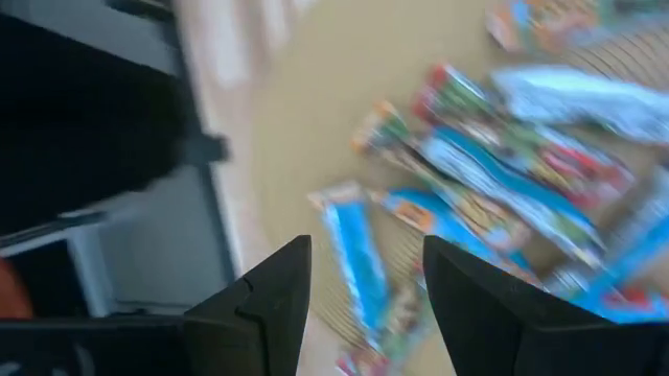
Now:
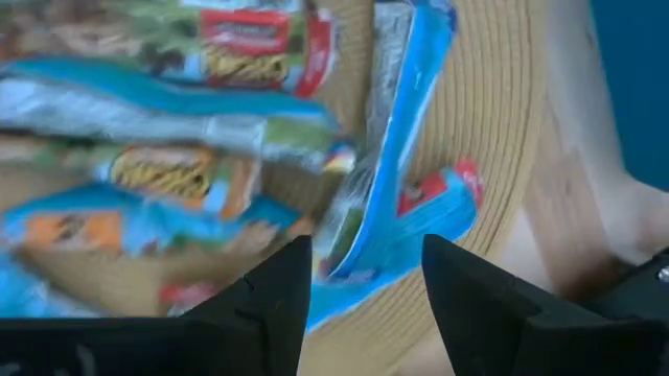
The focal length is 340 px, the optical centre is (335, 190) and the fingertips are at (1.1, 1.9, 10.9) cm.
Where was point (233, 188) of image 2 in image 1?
[510, 238]
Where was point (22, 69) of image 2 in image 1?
[446, 136]
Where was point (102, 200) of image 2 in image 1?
[434, 206]
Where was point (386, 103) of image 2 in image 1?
[637, 237]
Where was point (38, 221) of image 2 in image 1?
[403, 202]
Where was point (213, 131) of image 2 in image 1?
[521, 204]
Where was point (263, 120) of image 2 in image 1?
[549, 210]
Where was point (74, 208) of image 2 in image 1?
[419, 203]
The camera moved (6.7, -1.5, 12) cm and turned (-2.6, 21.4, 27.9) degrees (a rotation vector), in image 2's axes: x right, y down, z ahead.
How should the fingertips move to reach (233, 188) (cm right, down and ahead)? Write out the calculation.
Same point in image 1: (510, 238)
Lens distortion: small
Corrected for the turn = (510, 238) rotated by (2.6, -21.4, -27.9) degrees = (372, 169)
Disparity in x = 372 - 233 = 139 px
Pixels from centre = 372 - 335 = 37 px
Depth = (focal length * move right - pixels from centre * move ahead) / disparity = (340 * 6.7 - 37 * 12) / 139 = (2278 - 444) / 139 = 1834 / 139 = 13.2 cm
Right of the camera = (x - centre x) * depth / focal length = (233 - 335) * 13.2 / 340 = -4.0 cm
Down from the camera = (y - centre y) * depth / focal length = (188 - 190) * 13.2 / 340 = -0.1 cm
From the fingertips = (right, down, depth) - fingertips = (-4.0, -0.1, 13.2) - (1.1, 1.9, 10.9) = (-5.1, -2.0, 2.3) cm
Between the fingers? no
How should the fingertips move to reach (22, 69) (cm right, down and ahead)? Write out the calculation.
Same point in image 1: (446, 136)
Lens distortion: small
Corrected for the turn = (446, 136) rotated by (2.6, -21.4, -27.9) degrees = (280, 108)
Disparity in x = 280 - 22 = 258 px
Pixels from centre = 280 - 335 = -55 px
Depth = (focal length * move right - pixels from centre * move ahead) / disparity = (340 * 6.7 - (-55) * 12) / 258 = (2278 - (-660)) / 258 = 2938 / 258 = 11.4 cm
Right of the camera = (x - centre x) * depth / focal length = (22 - 335) * 11.4 / 340 = -10.5 cm
Down from the camera = (y - centre y) * depth / focal length = (69 - 190) * 11.4 / 340 = -4.1 cm
From the fingertips = (right, down, depth) - fingertips = (-10.5, -4.1, 11.4) - (1.1, 1.9, 10.9) = (-11.6, -6.0, 0.5) cm
Between the fingers? no
